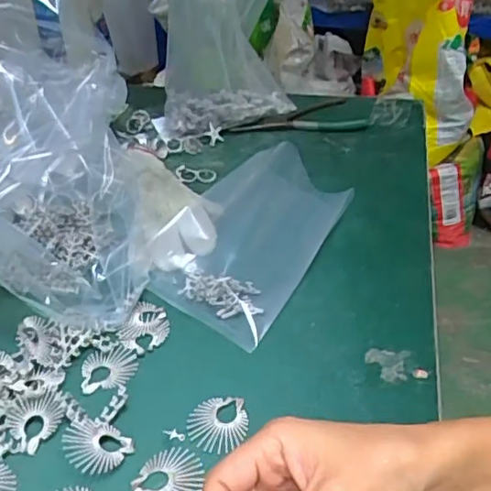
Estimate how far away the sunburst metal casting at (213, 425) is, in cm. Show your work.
Edge pixels: (186, 426), (249, 426)
True size: about 4.3 cm
Apparent size = 249 - 186 = 63 px
Focal length: about 580 px
Depth = focal length * true size / apparent size = 580 * 4.3 / 63 = 39.6 cm
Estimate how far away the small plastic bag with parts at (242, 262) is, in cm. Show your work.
Edge pixels: (294, 146), (185, 313)
True size: about 18.6 cm
Apparent size = sqrt((294 - 185)^2 + (313 - 146)^2) = 199 px
Depth = focal length * true size / apparent size = 580 * 18.6 / 199 = 54.2 cm
